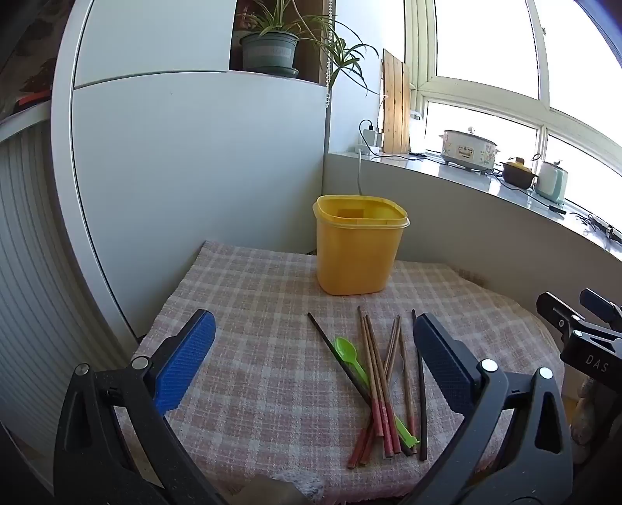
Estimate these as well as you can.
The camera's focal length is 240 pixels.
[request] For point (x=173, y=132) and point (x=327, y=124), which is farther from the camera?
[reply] point (x=327, y=124)
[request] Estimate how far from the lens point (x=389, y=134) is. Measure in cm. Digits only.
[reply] 78.7
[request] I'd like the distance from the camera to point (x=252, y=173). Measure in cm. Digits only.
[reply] 46.8
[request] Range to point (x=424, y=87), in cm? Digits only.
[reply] 84.0
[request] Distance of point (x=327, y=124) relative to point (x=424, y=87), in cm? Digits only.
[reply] 70.5
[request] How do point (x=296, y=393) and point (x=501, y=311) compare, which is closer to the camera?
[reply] point (x=296, y=393)
